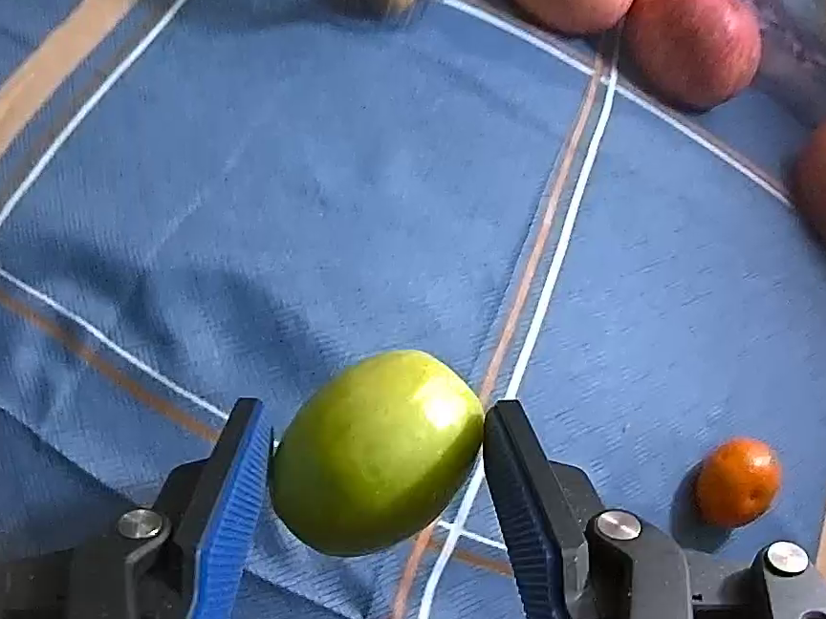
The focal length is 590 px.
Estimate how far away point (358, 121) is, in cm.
23.9
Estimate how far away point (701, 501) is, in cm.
19.6
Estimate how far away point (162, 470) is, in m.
0.175
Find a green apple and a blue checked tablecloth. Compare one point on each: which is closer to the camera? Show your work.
Green apple: pixel (378, 453), depth: about 10.9 cm
Blue checked tablecloth: pixel (189, 179), depth: about 21.5 cm
Compare the depths: 10.9 < 21.5
Closer: green apple
